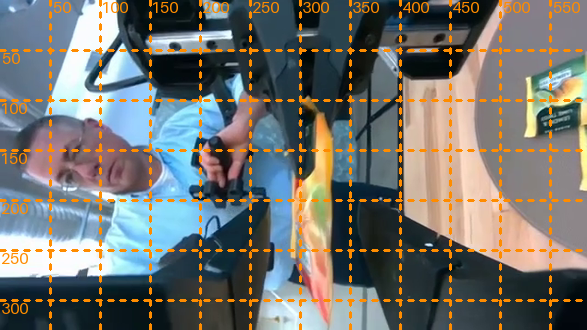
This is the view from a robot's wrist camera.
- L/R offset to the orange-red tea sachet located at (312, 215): left by 0.004 m
